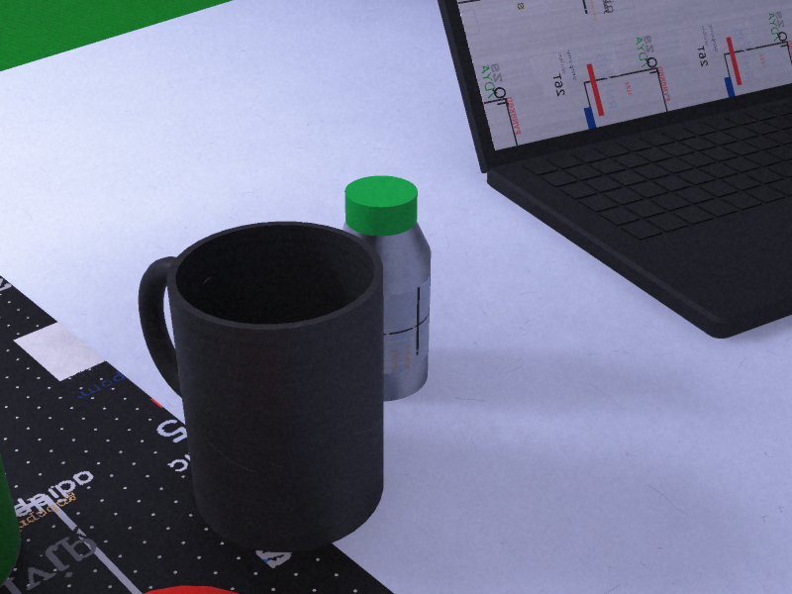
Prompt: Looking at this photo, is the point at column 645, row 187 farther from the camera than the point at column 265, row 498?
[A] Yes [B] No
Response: [A] Yes

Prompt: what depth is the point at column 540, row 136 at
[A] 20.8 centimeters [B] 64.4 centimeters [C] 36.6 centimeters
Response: [B] 64.4 centimeters

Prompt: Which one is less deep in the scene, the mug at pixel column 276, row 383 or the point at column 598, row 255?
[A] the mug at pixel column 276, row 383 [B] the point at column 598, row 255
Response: [A] the mug at pixel column 276, row 383

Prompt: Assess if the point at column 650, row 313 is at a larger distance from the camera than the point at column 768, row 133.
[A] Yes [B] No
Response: [B] No

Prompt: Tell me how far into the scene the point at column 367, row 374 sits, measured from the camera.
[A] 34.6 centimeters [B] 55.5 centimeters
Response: [A] 34.6 centimeters

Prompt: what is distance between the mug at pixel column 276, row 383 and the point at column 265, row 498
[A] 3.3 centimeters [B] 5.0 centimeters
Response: [B] 5.0 centimeters

